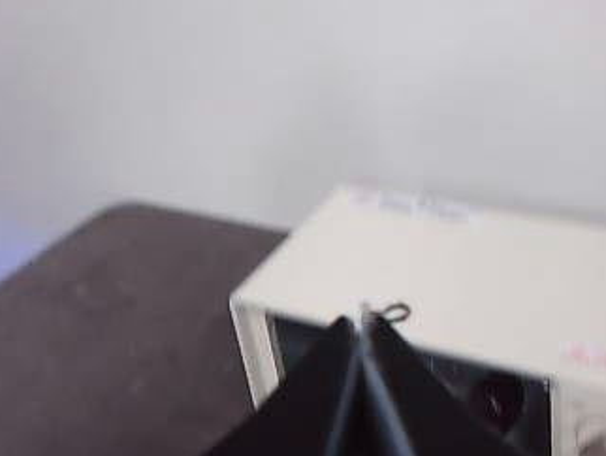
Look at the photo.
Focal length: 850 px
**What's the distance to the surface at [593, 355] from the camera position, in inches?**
24 inches

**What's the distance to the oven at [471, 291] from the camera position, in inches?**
28 inches

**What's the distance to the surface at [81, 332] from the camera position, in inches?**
43 inches

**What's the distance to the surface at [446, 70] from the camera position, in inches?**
38 inches

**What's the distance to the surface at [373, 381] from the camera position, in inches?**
4 inches

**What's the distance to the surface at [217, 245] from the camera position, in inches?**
48 inches

